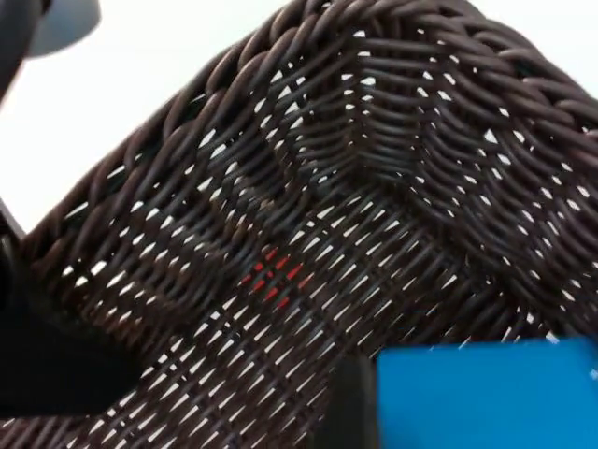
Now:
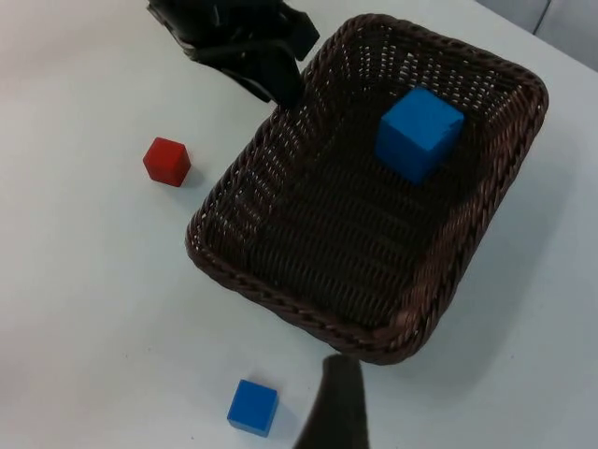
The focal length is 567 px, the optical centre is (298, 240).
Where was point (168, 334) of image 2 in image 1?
out of view
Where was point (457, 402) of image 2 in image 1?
out of view
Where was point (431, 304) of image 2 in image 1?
out of view
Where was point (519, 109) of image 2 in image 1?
out of view
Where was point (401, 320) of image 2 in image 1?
out of view
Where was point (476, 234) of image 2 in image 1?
out of view
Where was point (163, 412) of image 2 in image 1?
out of view
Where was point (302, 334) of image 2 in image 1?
out of view
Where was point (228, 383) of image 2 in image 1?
out of view
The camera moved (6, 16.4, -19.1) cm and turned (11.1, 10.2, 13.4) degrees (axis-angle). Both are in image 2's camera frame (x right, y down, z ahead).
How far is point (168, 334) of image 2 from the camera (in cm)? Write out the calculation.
Match in image 1: out of view, so can't triangulate
Depth ≈ 45.7 cm
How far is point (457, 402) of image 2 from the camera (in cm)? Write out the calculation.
Match in image 1: out of view, so can't triangulate
Depth ≈ 43.2 cm
